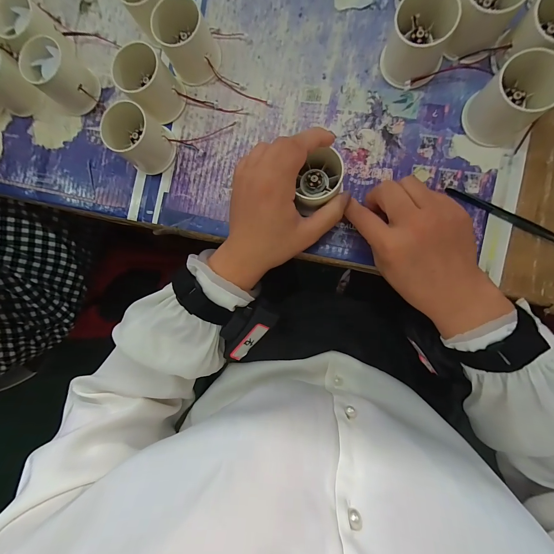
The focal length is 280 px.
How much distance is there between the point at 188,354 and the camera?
26.7 centimetres

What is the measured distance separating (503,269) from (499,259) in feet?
0.033

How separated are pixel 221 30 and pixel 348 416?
417mm

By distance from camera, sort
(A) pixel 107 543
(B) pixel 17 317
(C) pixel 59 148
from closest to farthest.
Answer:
(A) pixel 107 543 < (C) pixel 59 148 < (B) pixel 17 317

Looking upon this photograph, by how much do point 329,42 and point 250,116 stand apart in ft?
0.363

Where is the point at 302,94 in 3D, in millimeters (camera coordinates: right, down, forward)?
(27, -195, 293)

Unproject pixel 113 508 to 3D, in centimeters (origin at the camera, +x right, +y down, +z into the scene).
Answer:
(-9.8, 13.9, 16.6)

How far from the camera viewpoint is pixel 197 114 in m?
0.309

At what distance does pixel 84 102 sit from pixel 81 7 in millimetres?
120

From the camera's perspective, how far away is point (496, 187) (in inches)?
10.36

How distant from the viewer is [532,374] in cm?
21.3

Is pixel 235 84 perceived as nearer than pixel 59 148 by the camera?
Yes

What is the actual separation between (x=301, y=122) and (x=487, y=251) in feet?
0.743

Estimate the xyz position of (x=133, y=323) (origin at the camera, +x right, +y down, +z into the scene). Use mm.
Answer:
(-145, 47, 278)

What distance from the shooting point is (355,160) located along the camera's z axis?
28.4 cm

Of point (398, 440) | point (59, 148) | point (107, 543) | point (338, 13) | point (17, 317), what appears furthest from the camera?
point (17, 317)

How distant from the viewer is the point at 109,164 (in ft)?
1.068

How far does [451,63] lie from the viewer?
26.8cm

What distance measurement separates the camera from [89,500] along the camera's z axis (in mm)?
167

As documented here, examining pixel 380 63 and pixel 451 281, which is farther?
pixel 380 63

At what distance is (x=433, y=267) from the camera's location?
0.212m

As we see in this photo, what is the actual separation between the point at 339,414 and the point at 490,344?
0.434 feet

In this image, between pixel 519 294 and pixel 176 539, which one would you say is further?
pixel 519 294
